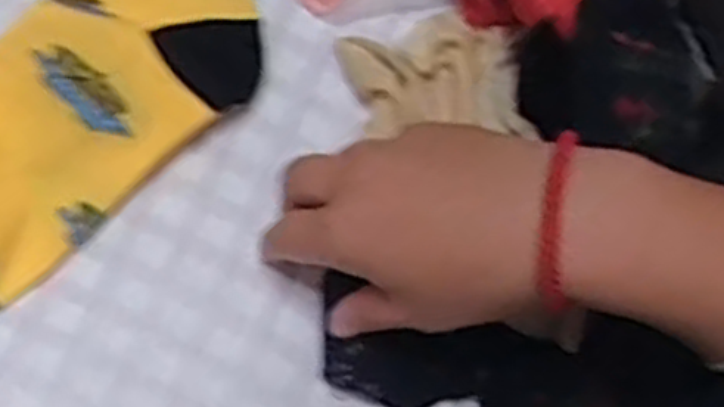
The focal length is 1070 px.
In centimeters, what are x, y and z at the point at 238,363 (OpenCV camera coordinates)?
(-5.4, 6.9, 46.1)

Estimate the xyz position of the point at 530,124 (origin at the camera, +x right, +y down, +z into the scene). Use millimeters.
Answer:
(74, -35, 473)

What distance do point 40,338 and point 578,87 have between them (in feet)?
0.820

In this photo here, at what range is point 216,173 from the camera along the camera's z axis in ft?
1.555

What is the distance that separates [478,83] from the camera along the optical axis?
47.2cm

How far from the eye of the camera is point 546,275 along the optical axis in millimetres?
350

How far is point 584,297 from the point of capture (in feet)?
1.148

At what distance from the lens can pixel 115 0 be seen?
1.520 feet

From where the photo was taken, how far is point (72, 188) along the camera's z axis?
455 millimetres

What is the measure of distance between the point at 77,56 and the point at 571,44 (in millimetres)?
204

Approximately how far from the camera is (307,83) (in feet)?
1.597

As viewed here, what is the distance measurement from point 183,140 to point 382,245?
119 mm

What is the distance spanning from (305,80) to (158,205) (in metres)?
0.088

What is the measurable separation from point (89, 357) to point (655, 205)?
24.5cm

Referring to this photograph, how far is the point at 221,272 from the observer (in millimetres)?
467

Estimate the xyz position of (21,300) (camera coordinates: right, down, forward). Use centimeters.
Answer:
(-14.7, 4.1, 45.8)

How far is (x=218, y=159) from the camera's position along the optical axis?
475 mm
